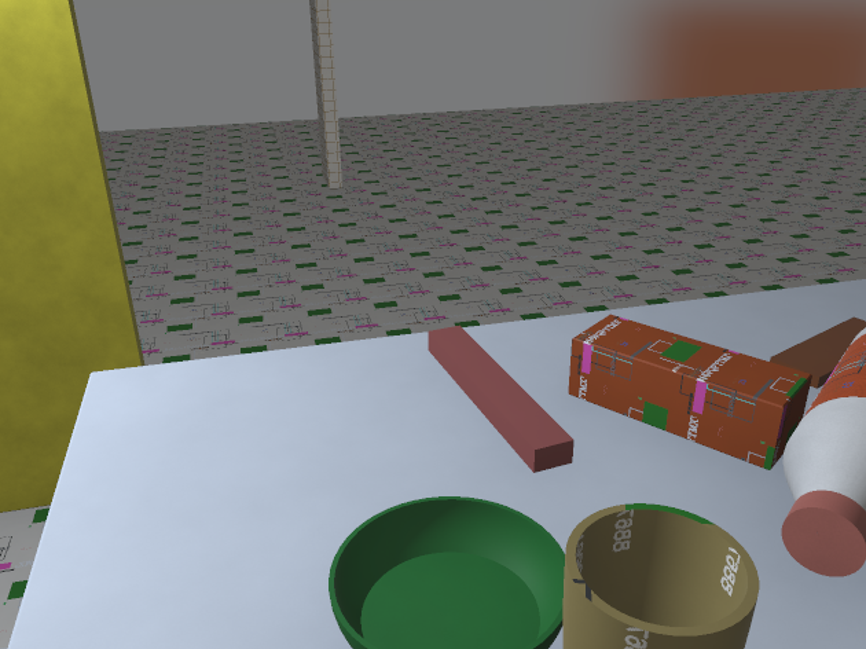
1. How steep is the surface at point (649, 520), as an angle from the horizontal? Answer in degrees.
89 degrees
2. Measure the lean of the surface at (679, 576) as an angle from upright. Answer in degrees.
3 degrees
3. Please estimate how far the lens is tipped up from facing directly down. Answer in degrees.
65 degrees
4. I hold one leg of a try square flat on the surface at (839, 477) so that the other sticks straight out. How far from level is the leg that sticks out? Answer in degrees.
63 degrees
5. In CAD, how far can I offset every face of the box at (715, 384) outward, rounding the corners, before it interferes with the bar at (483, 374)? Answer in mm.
32 mm
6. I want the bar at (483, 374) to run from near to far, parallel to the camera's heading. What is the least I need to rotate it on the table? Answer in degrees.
21 degrees
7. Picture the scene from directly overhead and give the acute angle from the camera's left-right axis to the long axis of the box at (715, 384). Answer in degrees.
41 degrees
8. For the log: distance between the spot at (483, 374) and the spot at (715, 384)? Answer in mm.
127 mm
